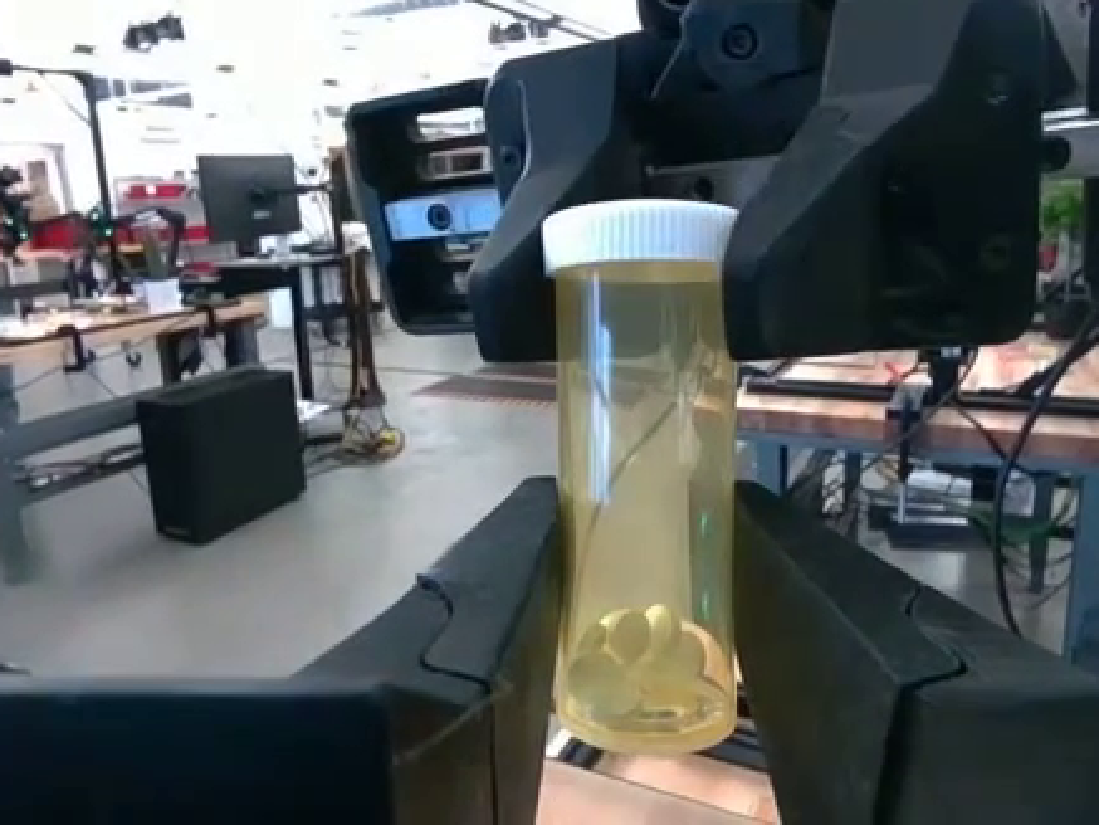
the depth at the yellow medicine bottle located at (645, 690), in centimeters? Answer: Approximately 9.2 cm.
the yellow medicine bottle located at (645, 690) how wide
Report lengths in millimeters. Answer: Around 20 mm across.
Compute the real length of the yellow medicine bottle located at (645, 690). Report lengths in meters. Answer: I'd guess 0.063 m.
